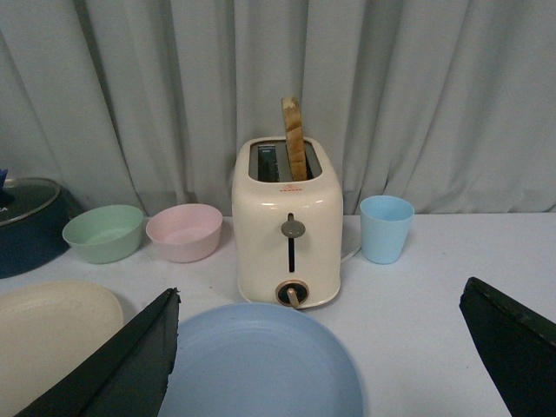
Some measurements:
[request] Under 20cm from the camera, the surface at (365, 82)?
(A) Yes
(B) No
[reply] B
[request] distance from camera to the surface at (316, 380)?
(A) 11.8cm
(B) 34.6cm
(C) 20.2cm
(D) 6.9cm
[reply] B
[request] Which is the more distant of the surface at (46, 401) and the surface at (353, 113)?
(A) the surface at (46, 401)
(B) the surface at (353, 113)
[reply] B
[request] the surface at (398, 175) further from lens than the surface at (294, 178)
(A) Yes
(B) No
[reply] A
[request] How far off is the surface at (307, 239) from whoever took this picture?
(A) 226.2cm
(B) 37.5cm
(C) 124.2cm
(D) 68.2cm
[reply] B
